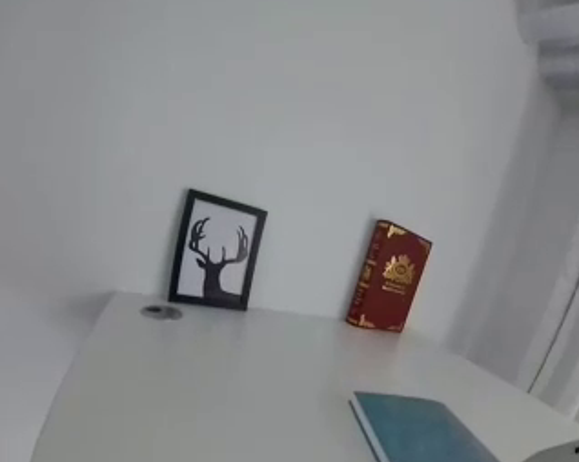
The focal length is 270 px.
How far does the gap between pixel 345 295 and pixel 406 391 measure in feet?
1.113

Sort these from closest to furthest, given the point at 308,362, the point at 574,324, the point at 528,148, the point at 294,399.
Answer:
the point at 294,399, the point at 308,362, the point at 574,324, the point at 528,148

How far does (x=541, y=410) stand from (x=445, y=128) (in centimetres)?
76.1

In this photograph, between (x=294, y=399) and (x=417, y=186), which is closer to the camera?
(x=294, y=399)

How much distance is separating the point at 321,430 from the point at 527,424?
36.1 cm

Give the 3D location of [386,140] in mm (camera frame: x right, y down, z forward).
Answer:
(218, -224, 650)

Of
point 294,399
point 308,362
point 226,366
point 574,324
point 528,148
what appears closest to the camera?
point 294,399

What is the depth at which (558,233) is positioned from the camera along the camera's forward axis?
0.789m

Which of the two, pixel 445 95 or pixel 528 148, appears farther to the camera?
pixel 528 148

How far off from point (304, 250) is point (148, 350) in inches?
14.63

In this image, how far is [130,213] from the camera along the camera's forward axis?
48.1 cm

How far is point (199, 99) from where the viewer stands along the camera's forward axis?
19.85 inches

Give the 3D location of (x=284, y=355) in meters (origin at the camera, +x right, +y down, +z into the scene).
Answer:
(-0.013, 0.178, 0.379)

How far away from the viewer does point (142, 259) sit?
1.616ft

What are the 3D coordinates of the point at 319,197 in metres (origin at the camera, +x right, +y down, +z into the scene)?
(0.062, -0.072, 0.607)

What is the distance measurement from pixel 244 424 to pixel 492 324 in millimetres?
1141

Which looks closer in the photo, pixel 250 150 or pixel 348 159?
pixel 250 150

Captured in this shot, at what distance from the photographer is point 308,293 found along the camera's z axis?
0.620 meters

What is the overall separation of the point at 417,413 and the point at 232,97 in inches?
23.26

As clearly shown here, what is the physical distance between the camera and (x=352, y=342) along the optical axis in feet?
1.640

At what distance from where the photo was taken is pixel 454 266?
30.90 inches

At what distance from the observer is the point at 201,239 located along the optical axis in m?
0.523

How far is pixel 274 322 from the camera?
1.685 ft
